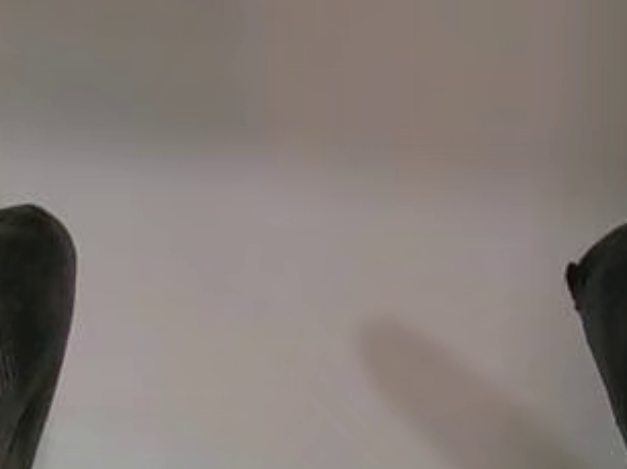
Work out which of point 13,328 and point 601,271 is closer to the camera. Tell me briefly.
That's point 13,328.

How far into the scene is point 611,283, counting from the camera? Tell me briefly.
93 mm.

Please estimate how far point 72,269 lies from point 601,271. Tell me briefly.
Looks like 60 mm.

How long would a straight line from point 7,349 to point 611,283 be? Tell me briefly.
It's about 63 mm.

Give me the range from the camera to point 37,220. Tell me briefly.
Approximately 90 mm.

